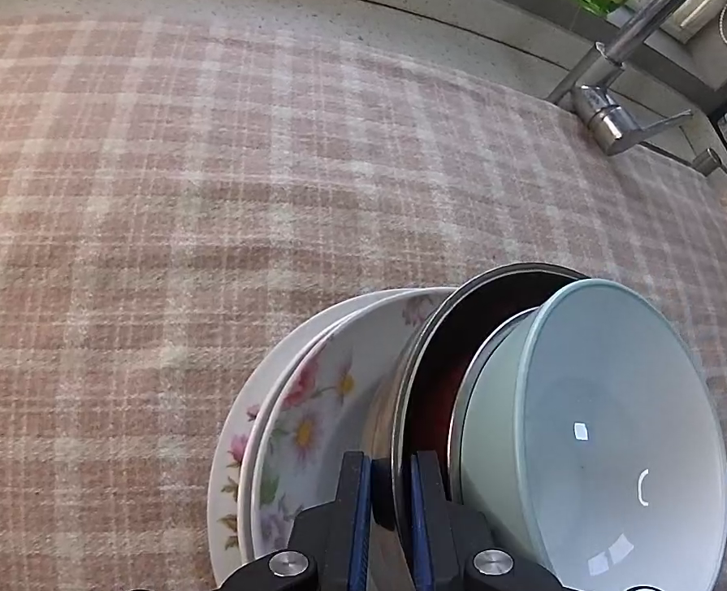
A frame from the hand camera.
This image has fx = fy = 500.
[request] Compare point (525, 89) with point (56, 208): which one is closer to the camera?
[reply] point (56, 208)
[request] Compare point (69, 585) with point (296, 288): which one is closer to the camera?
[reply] point (69, 585)
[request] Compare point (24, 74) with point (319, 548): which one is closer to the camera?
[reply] point (319, 548)
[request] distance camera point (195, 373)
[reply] 8.1 inches
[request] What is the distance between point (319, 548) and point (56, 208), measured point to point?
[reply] 8.4 inches
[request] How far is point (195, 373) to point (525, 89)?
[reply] 17.5 inches
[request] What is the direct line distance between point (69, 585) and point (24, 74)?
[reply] 11.2 inches
